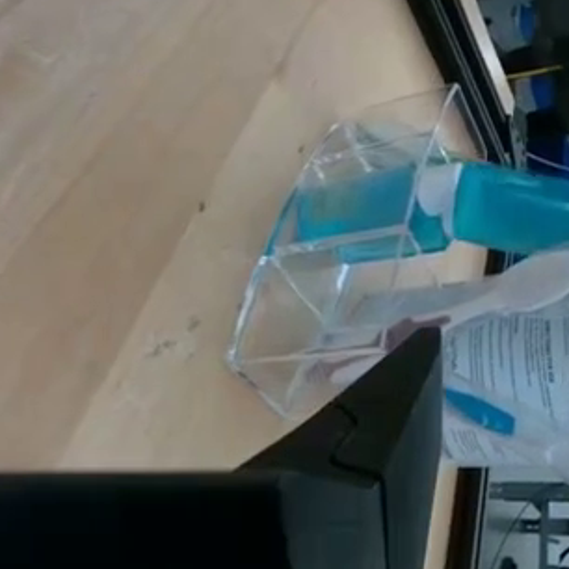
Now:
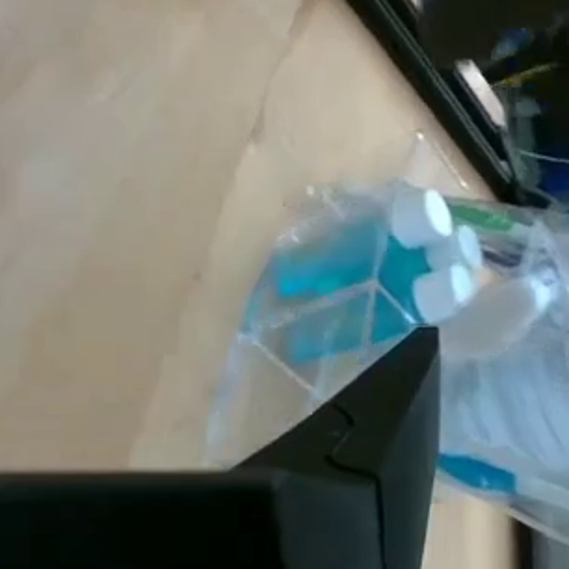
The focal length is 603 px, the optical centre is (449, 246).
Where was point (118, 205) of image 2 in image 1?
[136, 115]
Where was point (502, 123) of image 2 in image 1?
[513, 114]
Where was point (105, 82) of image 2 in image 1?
out of view
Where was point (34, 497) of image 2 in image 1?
on the gripper
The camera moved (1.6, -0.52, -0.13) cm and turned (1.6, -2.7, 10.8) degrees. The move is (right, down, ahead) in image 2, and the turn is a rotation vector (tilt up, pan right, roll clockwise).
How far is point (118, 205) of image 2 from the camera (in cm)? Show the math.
Same point in image 1: (136, 115)
Lens distortion: small
With the camera's turn undone = (136, 115) rotated by (-1.6, 2.7, -10.8) degrees = (156, 192)
Shift in x = 156 - 118 = 38 px
Pixels from centre = 156 - 449 = -293 px
Depth = (focal length × move right - pixels from centre × move ahead) / shift = (603 × 1.6 - (-293) × (-0.13)) / 38 = (964.8 - 38.09) / 38 = 926.71 / 38 = 24.4 cm
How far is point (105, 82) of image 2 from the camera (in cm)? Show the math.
Same point in image 1: out of view, so can't triangulate
Depth by eye ≈ 25.1 cm
